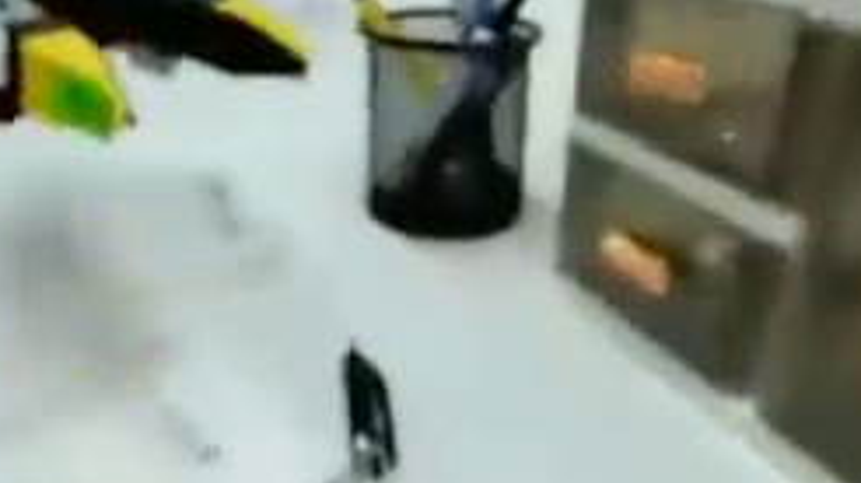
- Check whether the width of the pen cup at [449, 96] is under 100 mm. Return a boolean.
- True
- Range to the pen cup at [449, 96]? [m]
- It's roughly 0.328 m from the lens.
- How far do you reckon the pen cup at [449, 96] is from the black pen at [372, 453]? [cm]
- It comes to 17.2 cm.
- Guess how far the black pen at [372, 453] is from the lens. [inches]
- I'd say 8.1 in.
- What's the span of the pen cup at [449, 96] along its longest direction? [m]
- Roughly 0.114 m.
